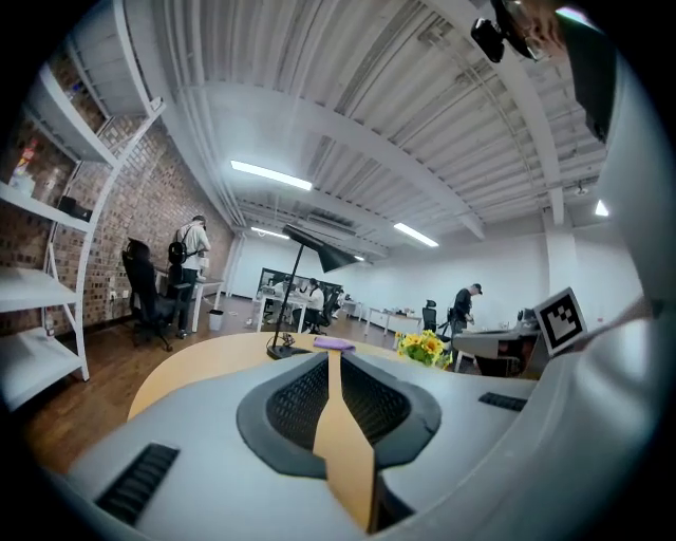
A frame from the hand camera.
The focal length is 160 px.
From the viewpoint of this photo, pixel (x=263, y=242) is 5.21 metres away.
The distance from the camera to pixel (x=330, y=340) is 0.77 metres.
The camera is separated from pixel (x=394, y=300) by 4.81 metres.
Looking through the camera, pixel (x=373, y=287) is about 5.94 metres away.
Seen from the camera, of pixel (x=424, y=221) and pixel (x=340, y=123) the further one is pixel (x=424, y=221).
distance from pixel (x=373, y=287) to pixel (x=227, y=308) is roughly 4.78 metres
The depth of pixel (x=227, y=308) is 3.43 metres.
